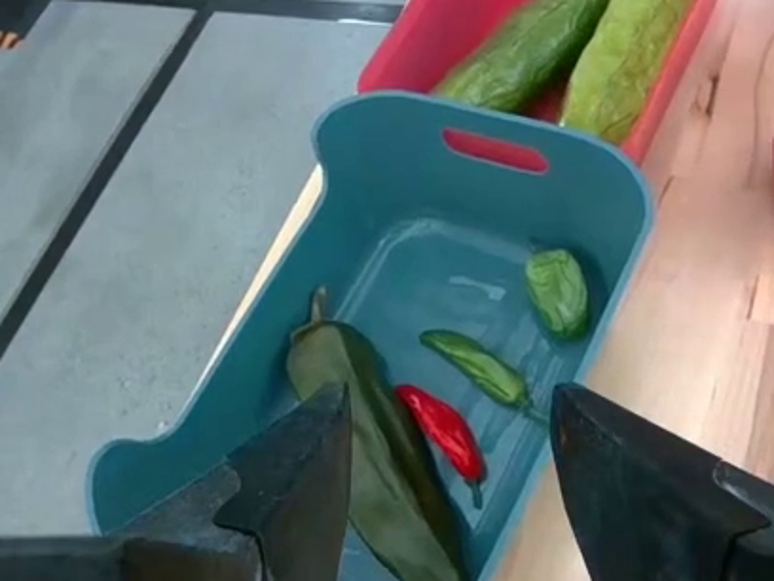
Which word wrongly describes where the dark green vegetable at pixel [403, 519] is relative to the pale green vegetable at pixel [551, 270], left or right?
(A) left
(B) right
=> (B) right
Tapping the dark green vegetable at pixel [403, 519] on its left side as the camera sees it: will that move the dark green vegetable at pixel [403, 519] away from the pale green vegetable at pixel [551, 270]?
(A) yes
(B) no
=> (B) no
